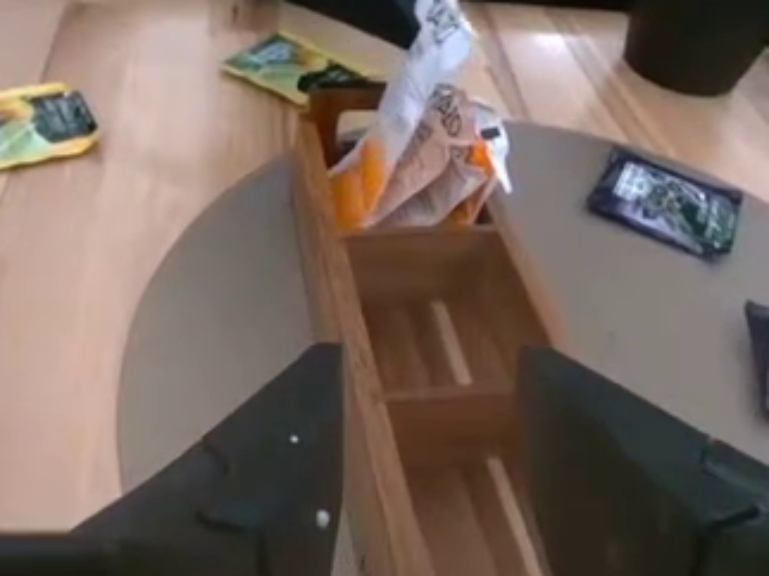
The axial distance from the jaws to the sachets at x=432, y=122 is 0.204 m.
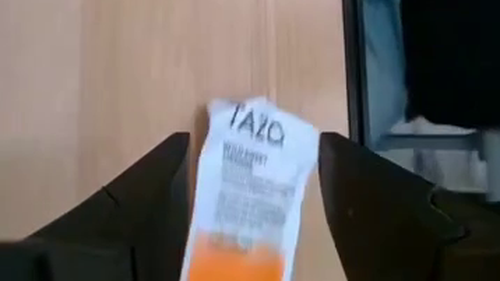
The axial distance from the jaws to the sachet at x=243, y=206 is 0.049 m.
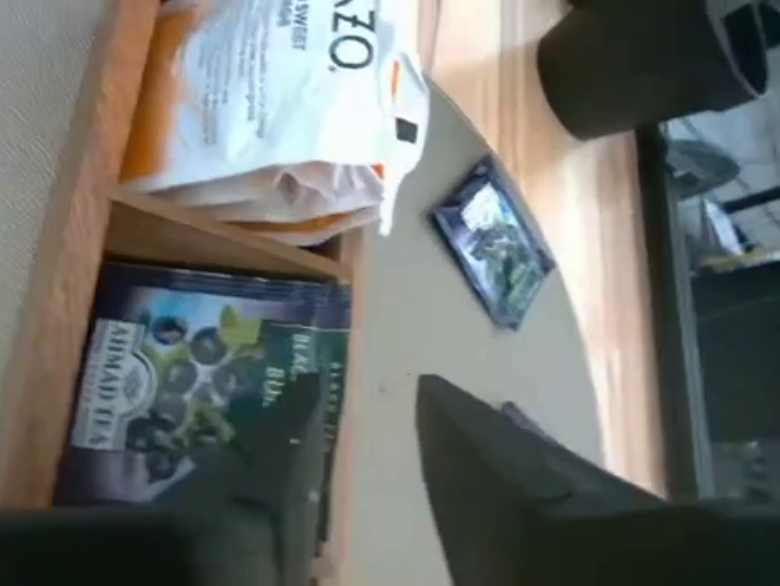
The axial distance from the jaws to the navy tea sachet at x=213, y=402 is 0.024 m.
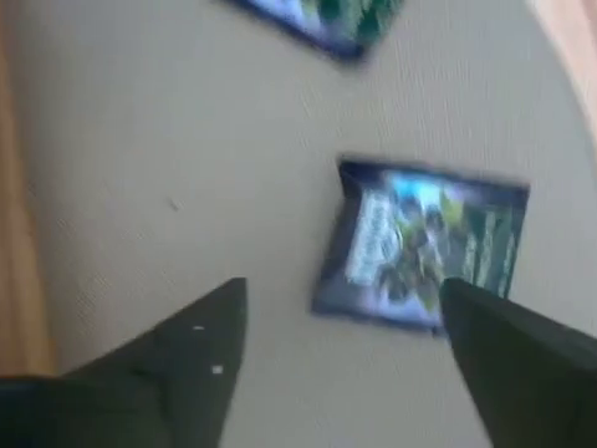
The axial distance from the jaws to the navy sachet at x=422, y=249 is 0.050 m.
